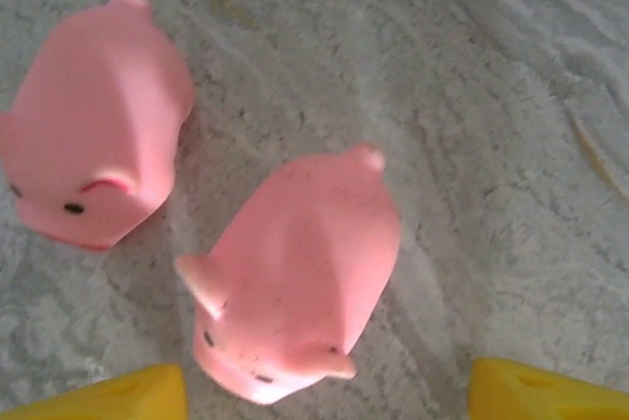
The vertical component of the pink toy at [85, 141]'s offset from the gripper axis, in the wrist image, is two inches up.
